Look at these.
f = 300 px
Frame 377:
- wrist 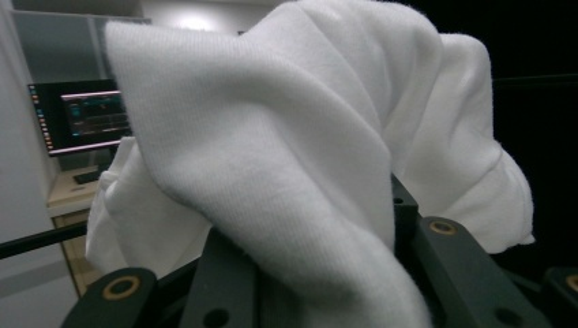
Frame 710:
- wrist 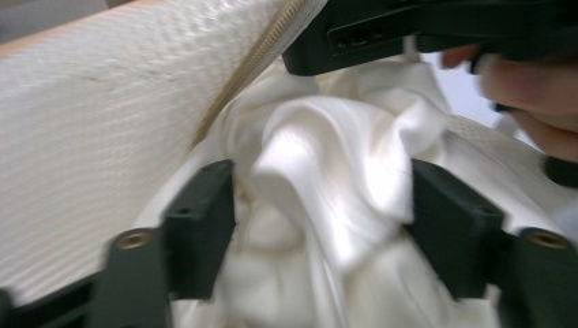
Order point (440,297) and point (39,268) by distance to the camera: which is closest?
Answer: point (440,297)
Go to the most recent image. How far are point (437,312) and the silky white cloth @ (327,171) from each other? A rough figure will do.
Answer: 2 in
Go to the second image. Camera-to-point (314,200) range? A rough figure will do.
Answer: 3 in
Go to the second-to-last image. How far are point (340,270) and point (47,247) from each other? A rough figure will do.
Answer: 60 in
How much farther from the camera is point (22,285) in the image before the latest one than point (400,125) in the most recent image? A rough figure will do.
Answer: 41 in
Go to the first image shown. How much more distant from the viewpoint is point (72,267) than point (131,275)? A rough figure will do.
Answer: 46 in
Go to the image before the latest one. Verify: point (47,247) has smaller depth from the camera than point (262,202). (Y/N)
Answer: N
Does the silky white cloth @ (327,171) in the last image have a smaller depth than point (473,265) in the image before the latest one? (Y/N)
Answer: N
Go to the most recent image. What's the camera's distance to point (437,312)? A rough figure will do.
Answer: 3 in
